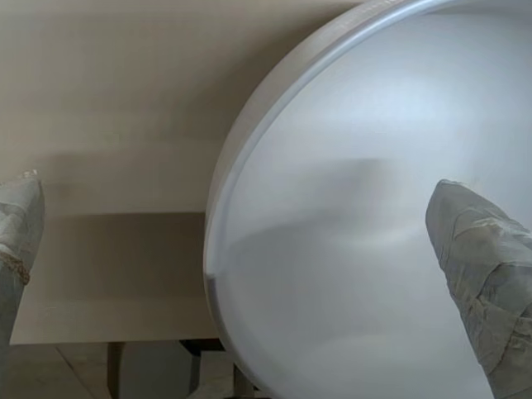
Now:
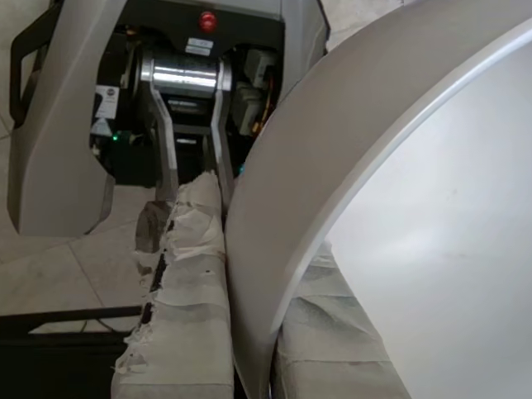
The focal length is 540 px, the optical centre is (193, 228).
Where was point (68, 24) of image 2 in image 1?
hidden
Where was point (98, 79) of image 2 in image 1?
hidden
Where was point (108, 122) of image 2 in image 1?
hidden
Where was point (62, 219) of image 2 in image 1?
[155, 395]
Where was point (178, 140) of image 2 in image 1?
hidden
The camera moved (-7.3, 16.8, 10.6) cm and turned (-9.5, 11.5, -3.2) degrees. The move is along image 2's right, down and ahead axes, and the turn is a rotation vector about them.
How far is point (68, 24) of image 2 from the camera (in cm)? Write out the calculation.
In image 1: hidden, so can't triangulate
Depth by eye ≈ 82.2 cm
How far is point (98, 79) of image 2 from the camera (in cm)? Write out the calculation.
In image 1: hidden, so can't triangulate
Depth by eye ≈ 91.6 cm
